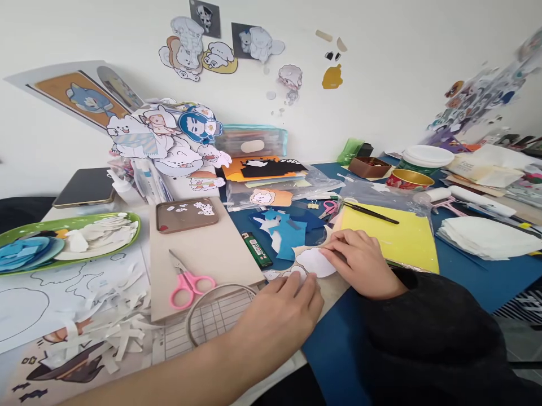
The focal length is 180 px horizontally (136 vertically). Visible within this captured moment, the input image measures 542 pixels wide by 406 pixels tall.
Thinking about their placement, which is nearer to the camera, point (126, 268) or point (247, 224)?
point (126, 268)

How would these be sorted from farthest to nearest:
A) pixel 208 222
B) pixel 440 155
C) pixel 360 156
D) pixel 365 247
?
pixel 360 156 > pixel 440 155 > pixel 208 222 > pixel 365 247

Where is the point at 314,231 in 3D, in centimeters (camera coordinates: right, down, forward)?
(8.5, 7.5, 35.4)

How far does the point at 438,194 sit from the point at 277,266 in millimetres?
516

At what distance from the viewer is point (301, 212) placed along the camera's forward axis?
0.41 metres

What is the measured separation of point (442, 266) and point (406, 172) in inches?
15.01

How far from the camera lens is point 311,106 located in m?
0.50

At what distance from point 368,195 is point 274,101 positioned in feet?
1.37

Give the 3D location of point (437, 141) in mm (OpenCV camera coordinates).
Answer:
(895, -443, 938)

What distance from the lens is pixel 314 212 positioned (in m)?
0.41

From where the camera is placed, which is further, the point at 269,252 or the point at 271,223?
the point at 271,223

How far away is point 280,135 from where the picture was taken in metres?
0.49

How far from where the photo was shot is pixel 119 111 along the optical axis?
0.902ft

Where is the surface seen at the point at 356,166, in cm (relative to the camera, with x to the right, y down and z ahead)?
(30.4, -17.4, 62.5)

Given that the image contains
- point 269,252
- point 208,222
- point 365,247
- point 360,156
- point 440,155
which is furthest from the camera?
point 360,156

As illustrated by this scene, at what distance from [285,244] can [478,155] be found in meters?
0.72

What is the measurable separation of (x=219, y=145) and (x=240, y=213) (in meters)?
0.24

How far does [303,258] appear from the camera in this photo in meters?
0.28

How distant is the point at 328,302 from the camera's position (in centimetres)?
24.5

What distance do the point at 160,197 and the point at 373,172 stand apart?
0.63 meters

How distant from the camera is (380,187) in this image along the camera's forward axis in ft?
1.62

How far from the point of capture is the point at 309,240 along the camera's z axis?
33.4cm

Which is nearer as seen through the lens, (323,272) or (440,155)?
(323,272)
